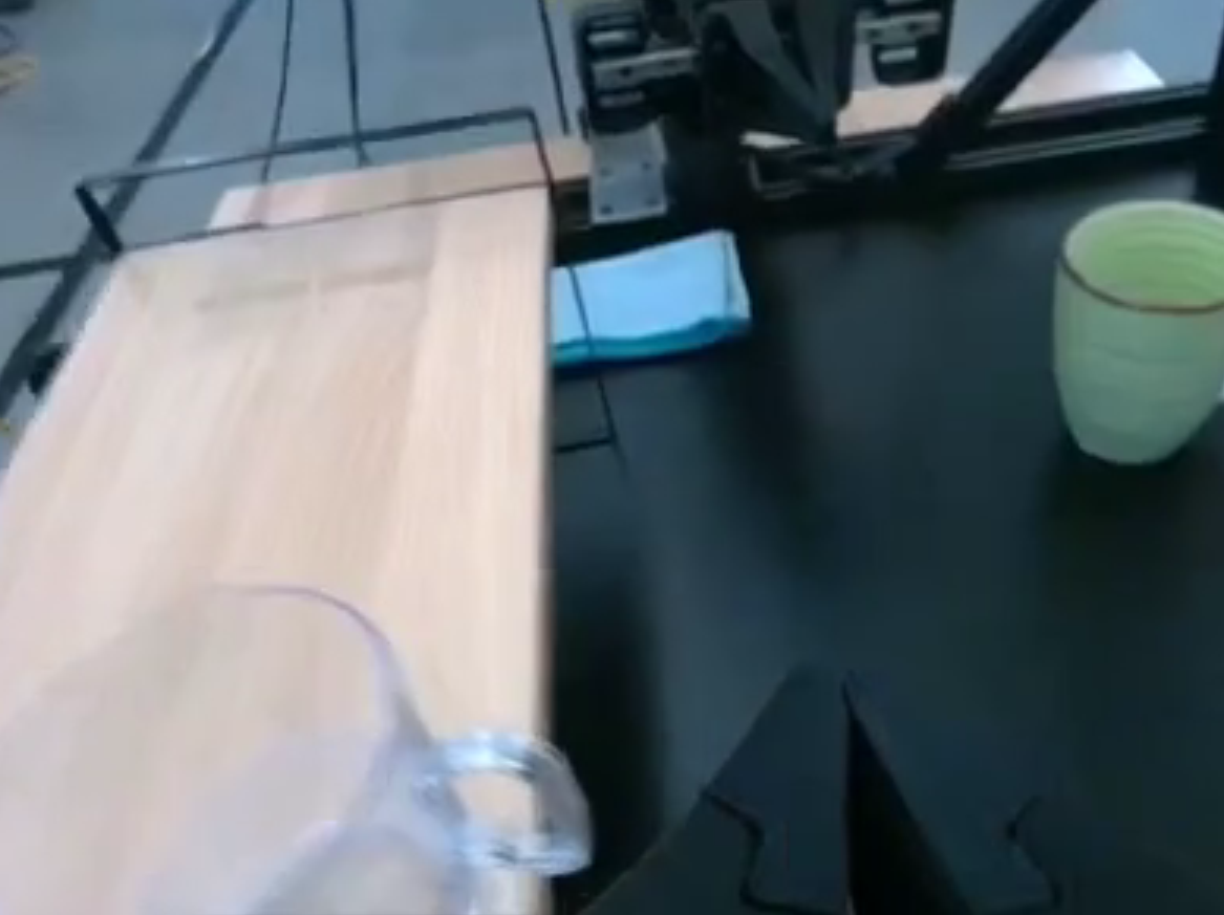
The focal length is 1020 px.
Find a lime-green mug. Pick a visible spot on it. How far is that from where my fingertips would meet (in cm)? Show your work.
Where the fingertips would meet: at (841, 720), depth ≈ 11.0 cm
Lime-green mug: at (1165, 328), depth ≈ 43.1 cm
Ahead = object depth − fingertip depth = 43.1 − 11.0 = 32.1 cm
Right of the fingertips ≈ 16.7 cm
Down from the fingertips ≈ -11.0 cm
Total distance = √(ahead² + right² + down²) = √(32.1² + 16.7² + (-11.0)²) = 37.8 cm
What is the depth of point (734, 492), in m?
0.523
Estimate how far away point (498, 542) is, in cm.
32.0
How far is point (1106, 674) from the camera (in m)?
0.429
